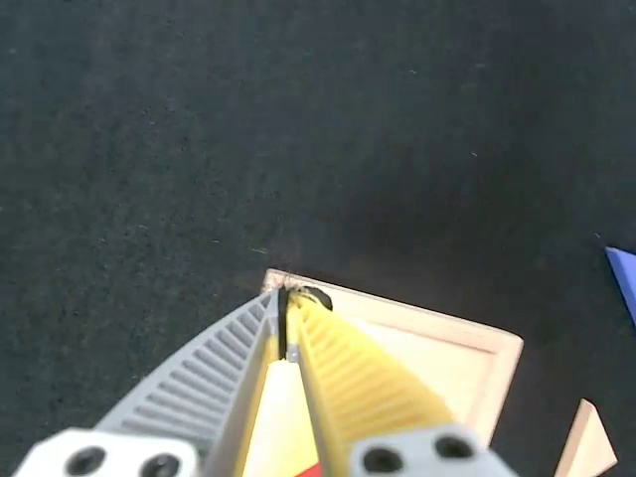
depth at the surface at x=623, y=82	20.1 centimetres
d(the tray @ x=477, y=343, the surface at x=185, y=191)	14.0 centimetres
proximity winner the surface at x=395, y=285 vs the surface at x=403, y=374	the surface at x=403, y=374
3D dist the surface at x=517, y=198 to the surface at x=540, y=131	3.0 centimetres
